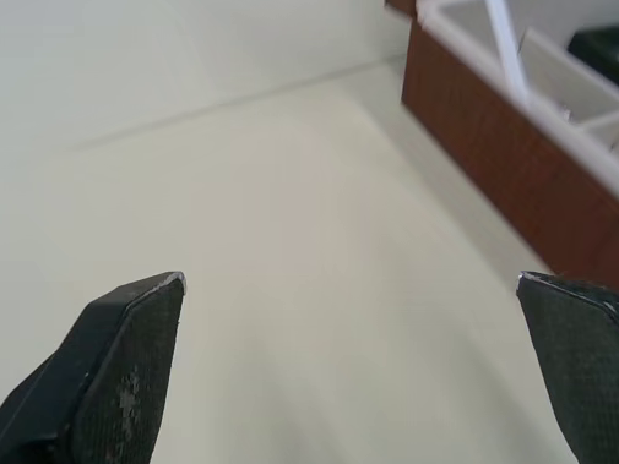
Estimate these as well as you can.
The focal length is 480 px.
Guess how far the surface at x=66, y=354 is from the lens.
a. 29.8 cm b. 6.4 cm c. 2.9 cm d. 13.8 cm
b.
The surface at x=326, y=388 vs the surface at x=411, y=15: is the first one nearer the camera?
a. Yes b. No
a.
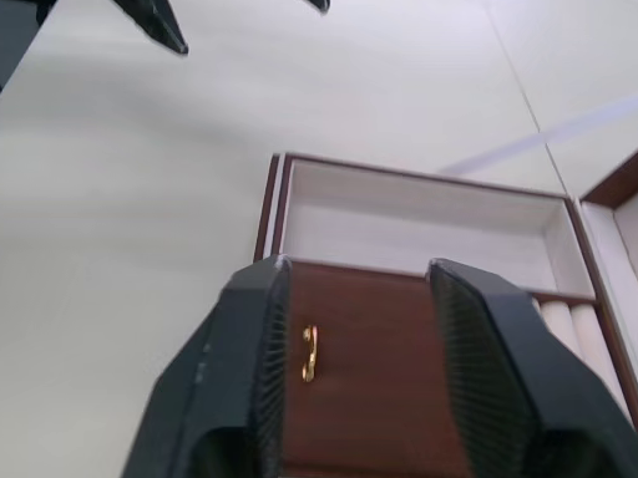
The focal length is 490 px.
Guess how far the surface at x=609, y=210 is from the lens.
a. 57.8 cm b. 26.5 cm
b.
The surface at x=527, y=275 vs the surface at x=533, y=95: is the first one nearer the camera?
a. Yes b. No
a.
